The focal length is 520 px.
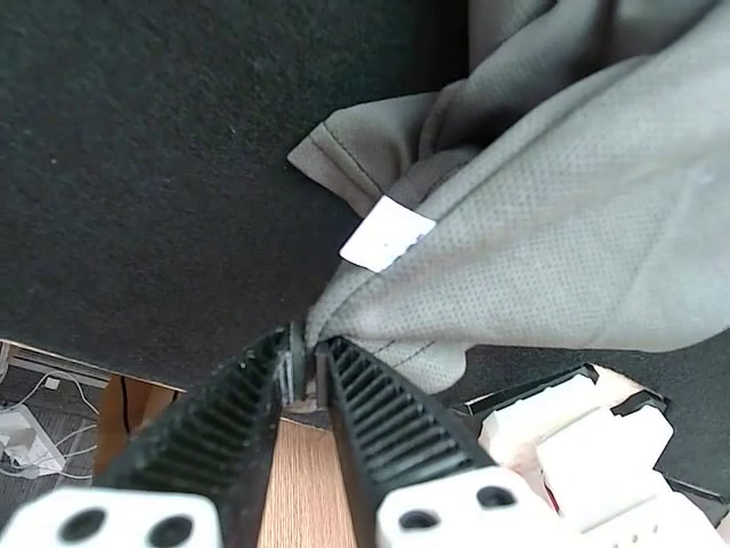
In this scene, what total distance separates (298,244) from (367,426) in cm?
11.0

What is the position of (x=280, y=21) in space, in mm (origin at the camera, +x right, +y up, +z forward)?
(-22, 74, 157)

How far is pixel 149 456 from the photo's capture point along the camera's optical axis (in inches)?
3.34

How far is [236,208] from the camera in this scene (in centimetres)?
18.6

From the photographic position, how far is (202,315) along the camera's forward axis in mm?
210

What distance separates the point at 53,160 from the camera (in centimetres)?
17.5

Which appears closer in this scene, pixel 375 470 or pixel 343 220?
pixel 375 470

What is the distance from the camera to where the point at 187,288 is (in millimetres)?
203

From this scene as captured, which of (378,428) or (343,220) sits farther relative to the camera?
(343,220)

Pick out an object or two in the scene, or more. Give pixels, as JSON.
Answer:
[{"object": "white tag", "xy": [388, 236]}]

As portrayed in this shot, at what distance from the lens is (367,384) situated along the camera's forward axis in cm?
10.9

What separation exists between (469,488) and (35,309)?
0.624 feet

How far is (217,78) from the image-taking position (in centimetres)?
16.4

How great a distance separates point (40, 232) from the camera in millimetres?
188

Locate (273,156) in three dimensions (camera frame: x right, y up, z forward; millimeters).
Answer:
(-27, 37, 177)

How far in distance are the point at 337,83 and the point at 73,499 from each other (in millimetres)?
136
